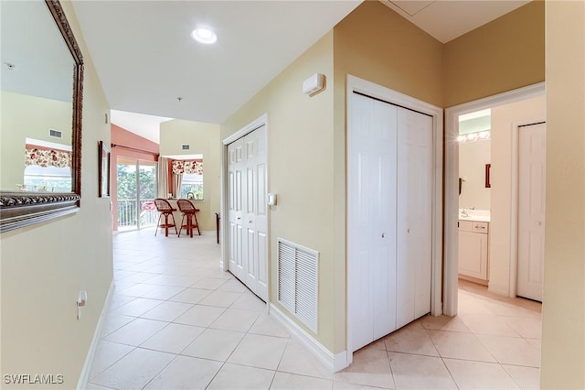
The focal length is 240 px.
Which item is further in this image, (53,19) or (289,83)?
(289,83)

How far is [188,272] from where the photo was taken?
3832 millimetres

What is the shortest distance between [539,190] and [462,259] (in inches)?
49.3

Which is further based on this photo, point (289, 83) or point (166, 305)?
point (166, 305)

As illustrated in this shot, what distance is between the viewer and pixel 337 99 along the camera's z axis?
65.4 inches

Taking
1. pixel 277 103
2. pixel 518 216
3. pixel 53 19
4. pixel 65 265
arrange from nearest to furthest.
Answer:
pixel 53 19 → pixel 65 265 → pixel 277 103 → pixel 518 216

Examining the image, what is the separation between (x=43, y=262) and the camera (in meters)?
1.01

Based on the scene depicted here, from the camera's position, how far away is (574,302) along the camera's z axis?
0.61 m

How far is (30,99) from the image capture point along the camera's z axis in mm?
868

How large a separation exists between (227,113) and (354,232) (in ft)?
8.42

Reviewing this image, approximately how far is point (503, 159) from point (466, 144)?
123 cm

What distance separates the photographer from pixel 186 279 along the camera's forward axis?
3.50m

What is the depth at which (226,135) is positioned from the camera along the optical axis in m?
3.68

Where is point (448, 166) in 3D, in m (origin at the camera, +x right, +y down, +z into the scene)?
(1.56, -0.29, 2.39)

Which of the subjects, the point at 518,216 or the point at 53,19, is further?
the point at 518,216

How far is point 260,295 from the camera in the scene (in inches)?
110

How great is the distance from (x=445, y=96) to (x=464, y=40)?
0.53 meters

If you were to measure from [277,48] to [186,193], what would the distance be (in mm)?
7771

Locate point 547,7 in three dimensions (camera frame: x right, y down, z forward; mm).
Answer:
(707, -519, 663)

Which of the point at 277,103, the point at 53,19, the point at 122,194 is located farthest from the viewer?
the point at 122,194

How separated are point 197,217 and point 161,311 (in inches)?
205

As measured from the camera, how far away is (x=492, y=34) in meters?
2.16

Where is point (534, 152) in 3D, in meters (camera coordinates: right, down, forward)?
(2.75, -0.48, 2.72)
